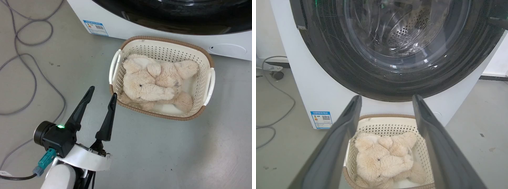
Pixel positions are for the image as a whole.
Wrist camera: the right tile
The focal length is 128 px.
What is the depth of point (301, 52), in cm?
32.9
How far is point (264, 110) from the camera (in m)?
0.619
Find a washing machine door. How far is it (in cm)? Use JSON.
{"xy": [385, 83], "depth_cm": 39.7}
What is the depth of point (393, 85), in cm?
40.5
